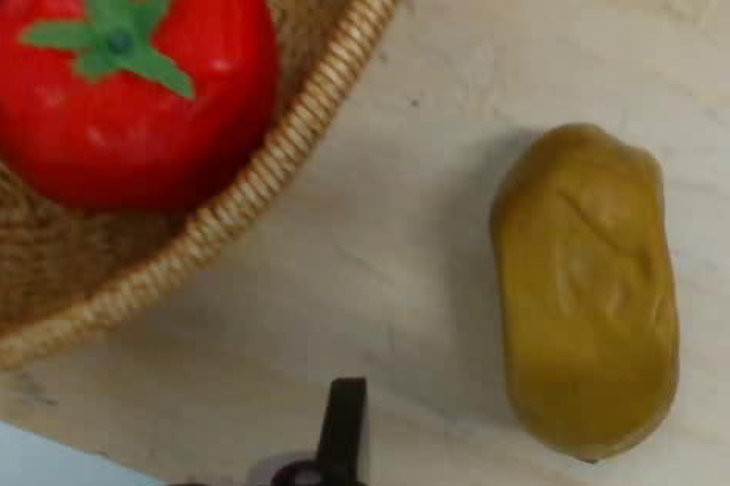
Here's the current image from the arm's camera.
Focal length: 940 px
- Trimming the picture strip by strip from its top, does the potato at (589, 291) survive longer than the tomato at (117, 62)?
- Yes
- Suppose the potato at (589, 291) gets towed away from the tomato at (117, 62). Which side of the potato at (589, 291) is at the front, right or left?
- Right
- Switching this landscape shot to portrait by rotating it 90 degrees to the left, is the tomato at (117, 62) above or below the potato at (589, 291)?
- Below
